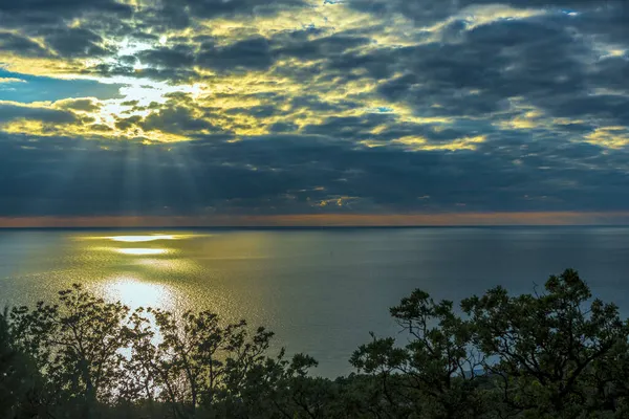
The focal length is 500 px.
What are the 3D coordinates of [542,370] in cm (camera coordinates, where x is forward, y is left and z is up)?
(2362, -1075, -758)

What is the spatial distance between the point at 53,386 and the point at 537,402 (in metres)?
27.9

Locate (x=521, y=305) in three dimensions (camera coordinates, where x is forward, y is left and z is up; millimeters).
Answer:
(23062, -9525, -4413)

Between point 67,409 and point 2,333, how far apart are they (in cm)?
441

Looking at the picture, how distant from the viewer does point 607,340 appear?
2127cm

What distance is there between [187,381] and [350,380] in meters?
15.5

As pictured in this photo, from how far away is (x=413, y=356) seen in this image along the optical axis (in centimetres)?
2281

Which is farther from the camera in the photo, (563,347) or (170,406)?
(170,406)

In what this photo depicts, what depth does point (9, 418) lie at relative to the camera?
2000cm

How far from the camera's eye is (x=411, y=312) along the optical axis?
23703 millimetres

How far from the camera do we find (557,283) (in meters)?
21.1

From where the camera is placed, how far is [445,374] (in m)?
23.1

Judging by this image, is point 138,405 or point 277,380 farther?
point 138,405

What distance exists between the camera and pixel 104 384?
3950 cm

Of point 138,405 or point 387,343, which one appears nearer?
point 387,343

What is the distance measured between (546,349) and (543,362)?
2.77 feet

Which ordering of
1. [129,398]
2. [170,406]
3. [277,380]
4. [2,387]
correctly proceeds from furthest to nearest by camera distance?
1. [170,406]
2. [129,398]
3. [277,380]
4. [2,387]

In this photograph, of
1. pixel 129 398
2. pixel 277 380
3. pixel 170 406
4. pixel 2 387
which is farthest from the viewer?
pixel 170 406

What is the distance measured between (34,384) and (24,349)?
16476 millimetres

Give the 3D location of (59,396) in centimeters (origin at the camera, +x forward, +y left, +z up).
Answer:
(2786, 1419, -1040)

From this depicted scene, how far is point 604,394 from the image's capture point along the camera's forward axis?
21672 mm

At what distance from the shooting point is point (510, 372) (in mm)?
24453

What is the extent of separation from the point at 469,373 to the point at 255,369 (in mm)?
50003
